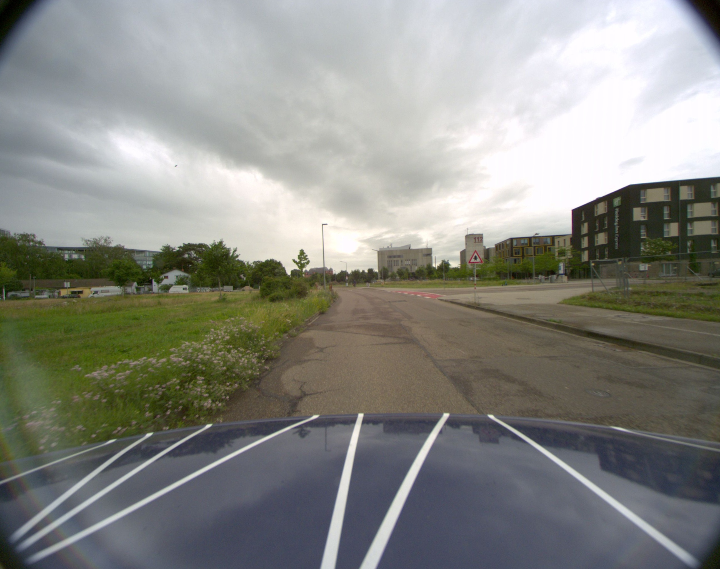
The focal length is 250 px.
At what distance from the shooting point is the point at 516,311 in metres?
11.8

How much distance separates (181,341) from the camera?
262 inches

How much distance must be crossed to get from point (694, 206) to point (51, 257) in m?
148

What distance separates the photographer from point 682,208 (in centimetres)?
4235

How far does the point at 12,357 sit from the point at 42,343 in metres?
1.81

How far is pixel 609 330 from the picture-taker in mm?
7099

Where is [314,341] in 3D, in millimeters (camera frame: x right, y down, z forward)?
(-1380, 1581, 7430)

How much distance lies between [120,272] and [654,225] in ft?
276

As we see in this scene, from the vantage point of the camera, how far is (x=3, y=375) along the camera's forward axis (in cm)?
448

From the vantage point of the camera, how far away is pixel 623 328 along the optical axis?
286 inches

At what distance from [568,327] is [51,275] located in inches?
4580

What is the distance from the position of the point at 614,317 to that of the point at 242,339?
472 inches

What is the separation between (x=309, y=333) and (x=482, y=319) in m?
7.07

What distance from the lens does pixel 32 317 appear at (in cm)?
1277

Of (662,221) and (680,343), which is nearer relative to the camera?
(680,343)

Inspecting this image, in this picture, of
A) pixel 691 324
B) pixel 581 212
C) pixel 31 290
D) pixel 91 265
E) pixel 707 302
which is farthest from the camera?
pixel 91 265

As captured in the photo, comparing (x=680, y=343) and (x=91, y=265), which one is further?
(x=91, y=265)

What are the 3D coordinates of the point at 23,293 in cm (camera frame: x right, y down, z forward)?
(-8492, 151, 6356)

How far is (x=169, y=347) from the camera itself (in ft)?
20.3

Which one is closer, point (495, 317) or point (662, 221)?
point (495, 317)

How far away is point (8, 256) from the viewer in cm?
5744

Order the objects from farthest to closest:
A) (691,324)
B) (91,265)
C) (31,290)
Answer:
(91,265) → (31,290) → (691,324)

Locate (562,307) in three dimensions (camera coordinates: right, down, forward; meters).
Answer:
(9.24, 0.94, 11.64)
